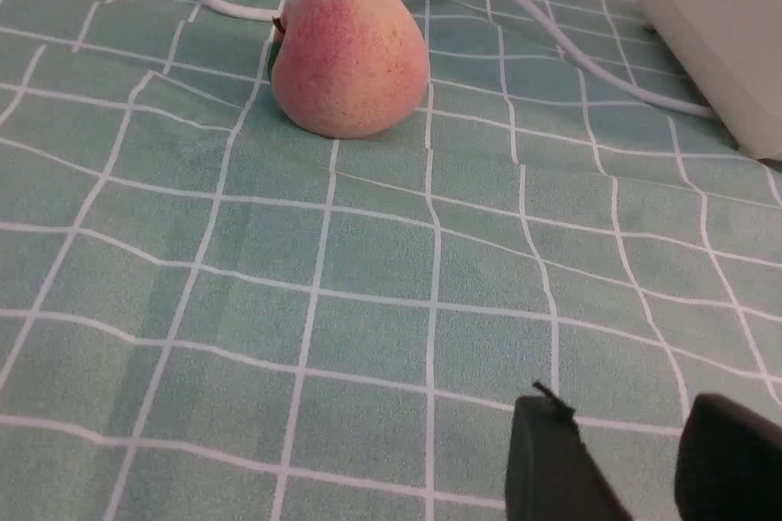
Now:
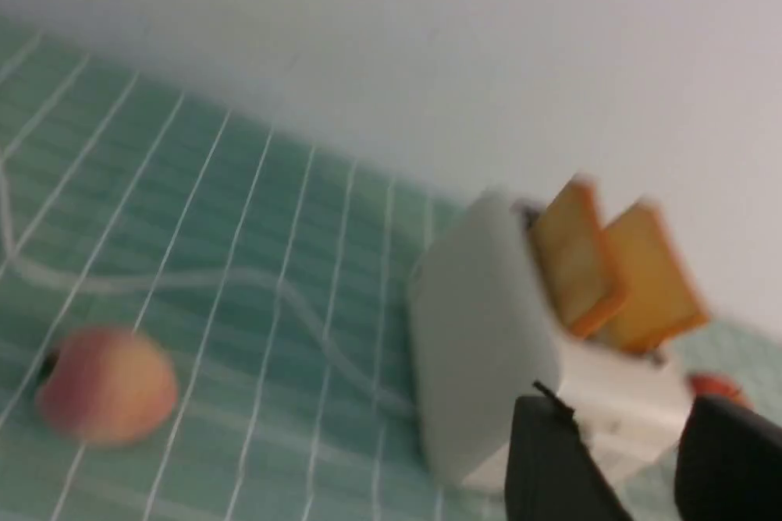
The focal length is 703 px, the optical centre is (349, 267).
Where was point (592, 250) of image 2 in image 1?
out of view
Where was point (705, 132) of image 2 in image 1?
out of view
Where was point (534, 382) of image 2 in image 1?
out of view
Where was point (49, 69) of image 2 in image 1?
out of view
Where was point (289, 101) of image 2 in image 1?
out of view
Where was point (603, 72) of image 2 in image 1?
out of view
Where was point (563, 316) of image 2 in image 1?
out of view
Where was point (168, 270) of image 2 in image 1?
hidden
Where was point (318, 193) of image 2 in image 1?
out of view
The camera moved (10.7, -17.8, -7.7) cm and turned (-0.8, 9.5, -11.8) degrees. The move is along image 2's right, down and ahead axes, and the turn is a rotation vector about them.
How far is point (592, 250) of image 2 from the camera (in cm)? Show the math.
In image 1: out of view, so can't triangulate
Estimated depth ≈ 44.1 cm
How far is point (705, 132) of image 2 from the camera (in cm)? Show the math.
In image 1: out of view, so can't triangulate
Estimated depth ≈ 70.4 cm
